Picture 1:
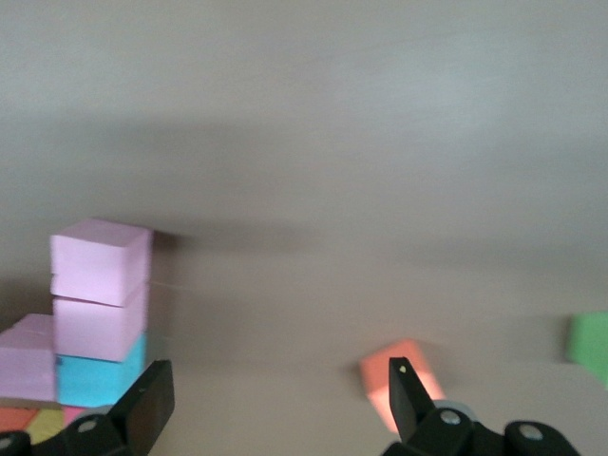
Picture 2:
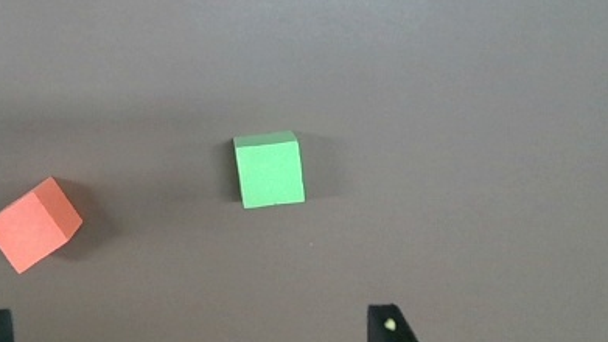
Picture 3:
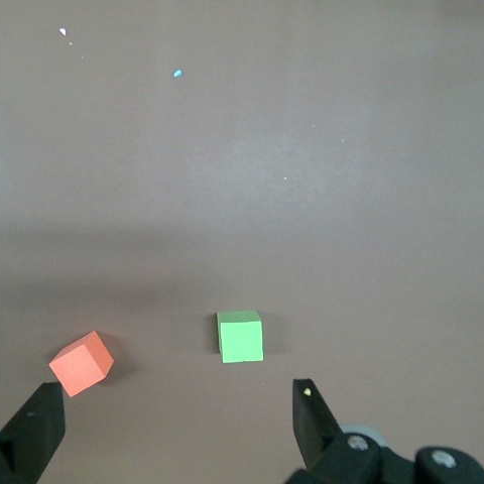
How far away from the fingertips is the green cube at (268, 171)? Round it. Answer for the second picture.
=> 16 in away.
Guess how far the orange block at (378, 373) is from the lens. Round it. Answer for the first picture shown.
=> 15 in, roughly.
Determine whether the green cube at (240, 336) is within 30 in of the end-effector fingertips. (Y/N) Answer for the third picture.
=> Y.
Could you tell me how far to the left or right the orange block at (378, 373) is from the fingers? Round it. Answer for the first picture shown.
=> 4 in to the right or so.
